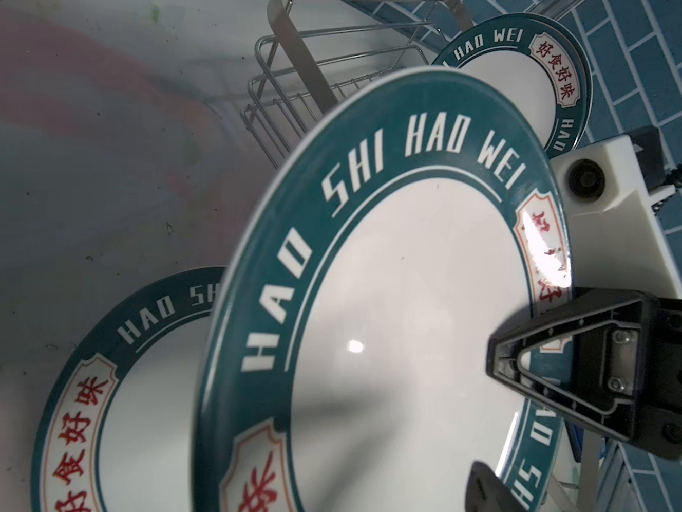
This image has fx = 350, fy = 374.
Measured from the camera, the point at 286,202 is 6.5 centimeters away.
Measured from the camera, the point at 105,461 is 16.8 centimeters away.
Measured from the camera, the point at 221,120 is 28.9 centimeters away.
